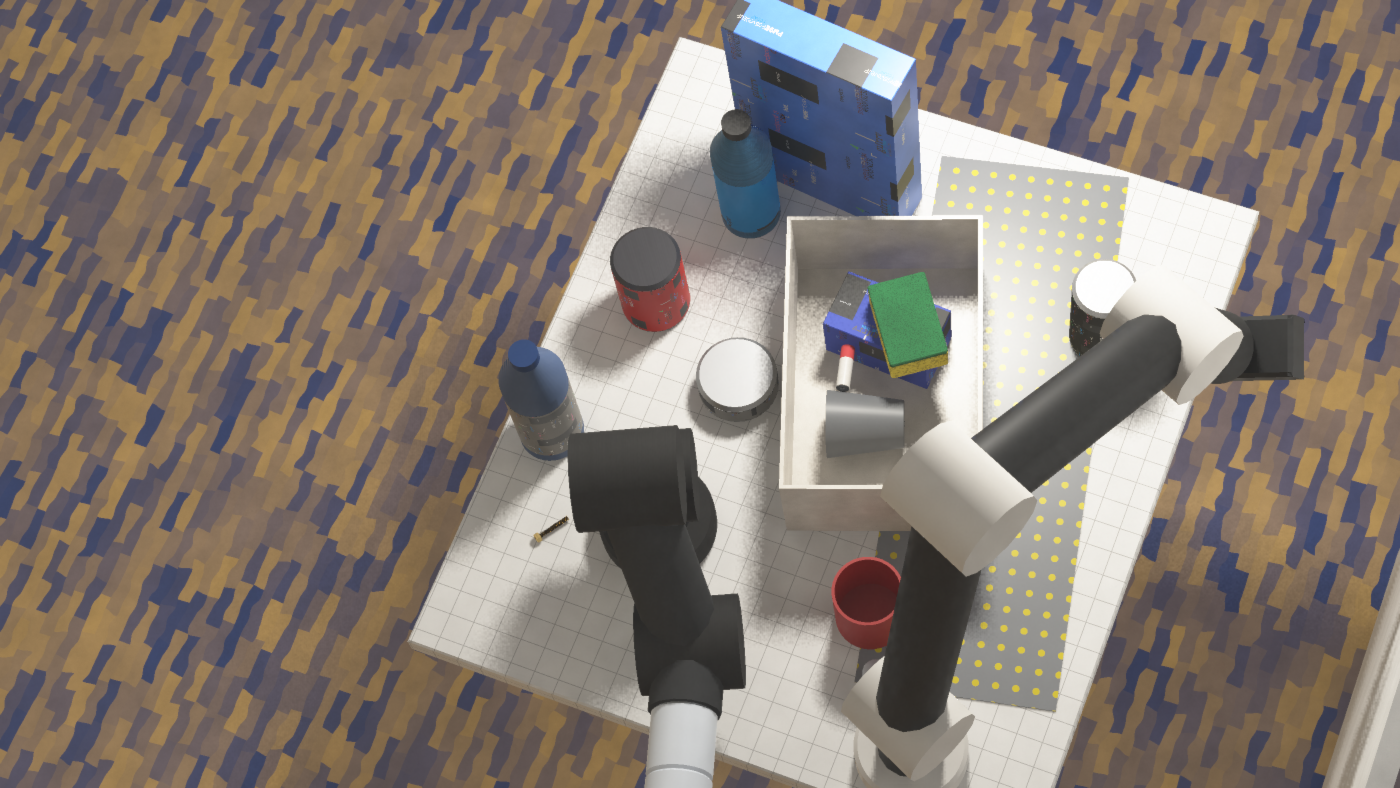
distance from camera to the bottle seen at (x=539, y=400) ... 2.82 meters
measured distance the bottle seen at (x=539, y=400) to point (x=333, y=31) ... 1.52 meters
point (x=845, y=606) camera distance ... 2.85 meters
